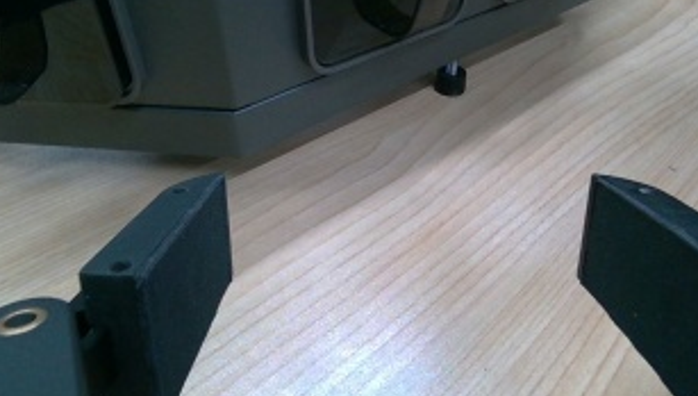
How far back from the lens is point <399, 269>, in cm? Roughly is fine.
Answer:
17 centimetres.
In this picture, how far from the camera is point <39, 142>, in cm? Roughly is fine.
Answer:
19 centimetres.
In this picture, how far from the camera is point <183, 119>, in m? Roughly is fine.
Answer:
0.17 metres.
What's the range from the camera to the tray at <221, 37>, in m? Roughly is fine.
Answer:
0.15 metres.
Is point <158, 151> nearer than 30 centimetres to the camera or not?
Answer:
Yes.
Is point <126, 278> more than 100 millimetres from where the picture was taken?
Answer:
No.
